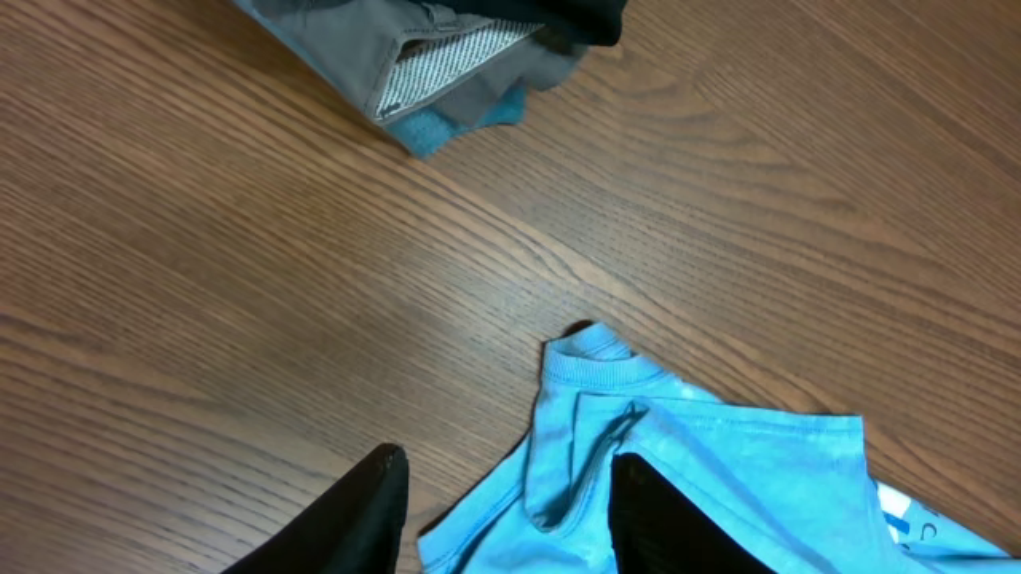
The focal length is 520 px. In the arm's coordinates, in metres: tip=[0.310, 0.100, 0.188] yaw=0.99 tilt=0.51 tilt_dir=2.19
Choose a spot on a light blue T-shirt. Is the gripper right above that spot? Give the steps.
Light blue T-shirt: pixel (763, 464)
Where the gripper would land: (439, 352)
Gap right in the picture ≈ 0.202 m
Gap up in the picture ≈ -0.072 m
Picture right, in the arm's axes = (cos(yaw), sin(yaw)) = (cos(0.99), sin(0.99)) = (0.549, 0.836)
Picture up, in the arm's axes = (-sin(yaw), cos(yaw)) = (-0.836, 0.549)
Move = gap right × picture right + gap up × picture up = 0.202 × (0.549, 0.836) + (-0.072) × (-0.836, 0.549) = (0.171, 0.129) m
New position = tip + move = (0.310, 0.100) + (0.171, 0.129) = (0.481, 0.229) m
Length of the move = √(0.171² + 0.129²) = 0.214 m
Lined up (within 0.02 m)? 0.214 ≥ 0.02, so no
